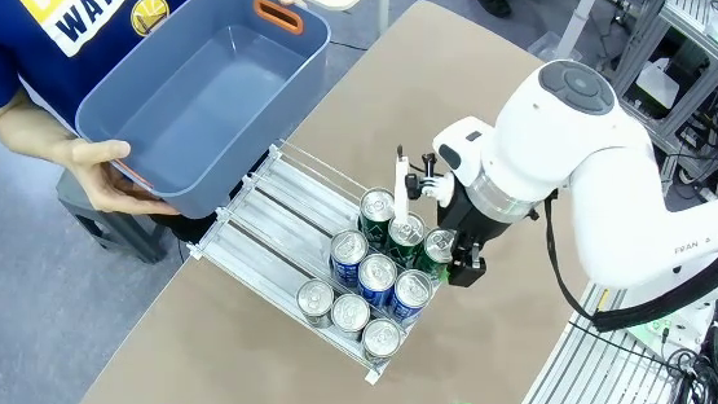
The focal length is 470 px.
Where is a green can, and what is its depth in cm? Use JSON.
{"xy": [406, 254], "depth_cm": 64.6}
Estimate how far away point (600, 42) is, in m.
1.915
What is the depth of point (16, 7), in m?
0.405
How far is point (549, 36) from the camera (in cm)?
187.6
